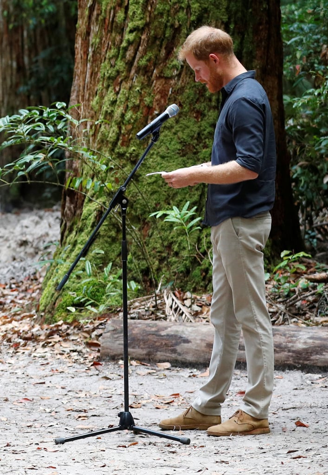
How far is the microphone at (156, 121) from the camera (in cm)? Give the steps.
Edges: (138, 139), (177, 105)
Actual size parallel to the image plane ≈ 26.7 cm
Size in pixels = √((177 - 138)² + (139 - 105)²) = 52 px
Focal length ≈ 1150 px
Depth = focal length × actual size / size in pixels = 1150 × 26.7 / 52 = 590.5 cm
